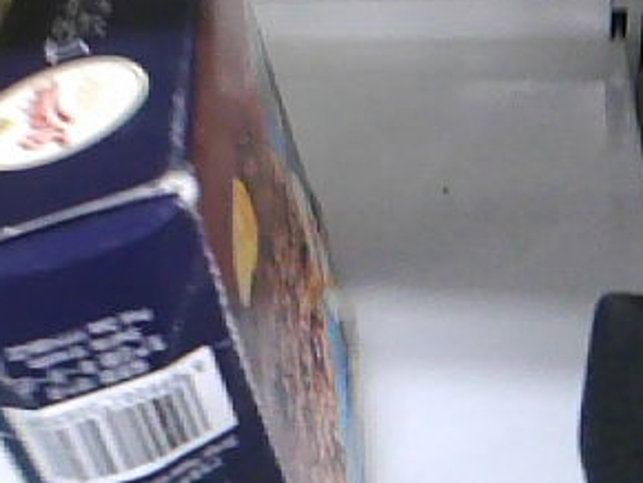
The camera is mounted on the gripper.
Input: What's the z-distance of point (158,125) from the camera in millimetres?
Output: 157
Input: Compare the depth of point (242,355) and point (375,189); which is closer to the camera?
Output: point (242,355)
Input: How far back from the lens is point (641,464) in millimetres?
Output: 113
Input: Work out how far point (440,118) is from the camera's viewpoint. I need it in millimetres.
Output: 402
